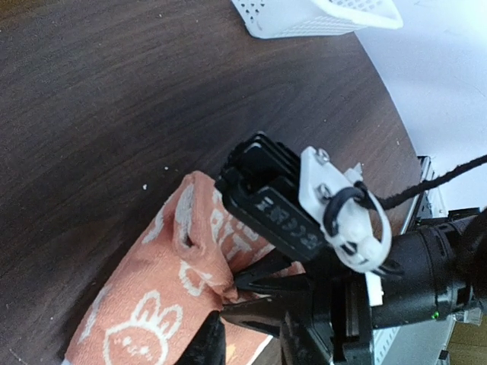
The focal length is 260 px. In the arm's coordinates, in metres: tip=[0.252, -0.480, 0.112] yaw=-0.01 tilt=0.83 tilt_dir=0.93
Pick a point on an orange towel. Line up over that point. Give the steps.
Orange towel: at (173, 277)
Going straight down, the gripper lands at: (187, 290)
Offset right in the image ~ -0.010 m
Offset up in the image ~ 0.009 m
Image right, in the arm's axes = (cos(yaw), sin(yaw)) = (cos(-0.01), sin(-0.01)) = (1.000, -0.010)
Image up, in the arm's axes = (-sin(yaw), cos(yaw)) = (0.010, 1.000)
Move = offset right * image right + offset up * image up = -0.010 * (1.000, -0.010) + 0.009 * (0.010, 1.000) = (-0.010, 0.009) m
Goal = tip + move = (0.252, -0.480) + (-0.010, 0.009) = (0.242, -0.471) m
Length of the move = sqrt((-0.010)**2 + 0.009**2) = 0.013 m
Lined up already (within 0.02 m)? 0.013 < 0.02, so yes
